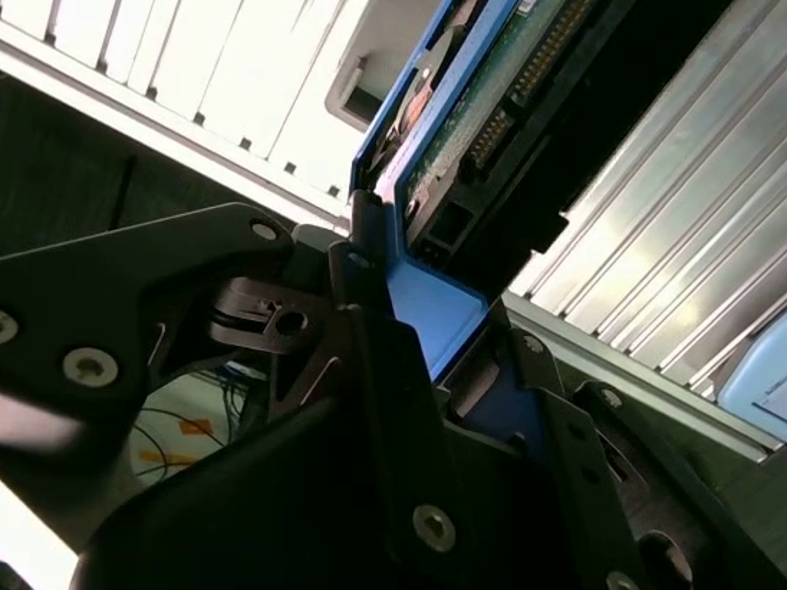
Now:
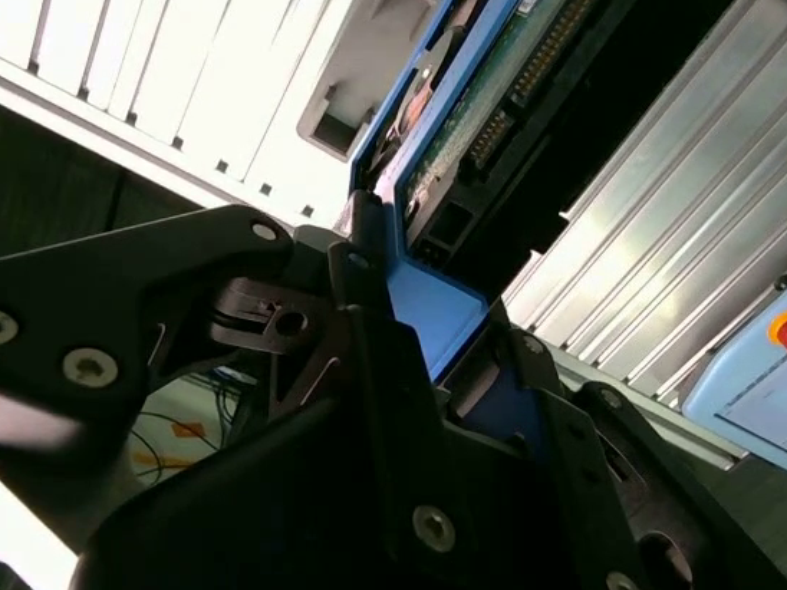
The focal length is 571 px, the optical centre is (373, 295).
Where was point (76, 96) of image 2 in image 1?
[94, 69]
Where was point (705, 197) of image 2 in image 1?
[748, 175]
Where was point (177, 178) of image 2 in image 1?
[197, 155]
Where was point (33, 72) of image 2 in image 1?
[50, 43]
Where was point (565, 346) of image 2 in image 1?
[596, 333]
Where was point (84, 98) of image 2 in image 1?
[102, 71]
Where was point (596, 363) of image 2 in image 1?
[628, 351]
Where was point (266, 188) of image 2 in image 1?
[290, 167]
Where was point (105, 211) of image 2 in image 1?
[112, 202]
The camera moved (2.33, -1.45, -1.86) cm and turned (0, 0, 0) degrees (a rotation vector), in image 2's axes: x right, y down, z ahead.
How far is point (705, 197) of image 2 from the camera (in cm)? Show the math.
Match in image 1: (748, 175)
Lens distortion: small
Corrected for the turn = (748, 175) rotated by (0, 0, 0) degrees = (748, 175)
Shift in x = 748 - 705 = 43 px
Pixels from centre = 748 - 373 = 375 px
Depth = (focal length · move right - pixels from centre · move ahead) / shift = (571 · 2.33 - 375 · (-1.86)) / 43 = (1330.43 - (-697.5)) / 43 = 2027.93 / 43 = 47.2 cm
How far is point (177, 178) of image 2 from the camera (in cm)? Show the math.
Match in image 1: (197, 155)
Lens distortion: small
Corrected for the turn = (197, 155) rotated by (0, 0, 0) degrees = (197, 155)
Shift in y = 155 - 178 = -23 px
Pixels from centre = 155 - 295 = -140 px
Depth = (focal length · move down - pixels from centre · move ahead) / shift = (571 · (-1.45) - (-140) · (-1.86)) / (-23) = (-827.95 - 260.4) / (-23) = -1088.35 / (-23) = 47.3 cm
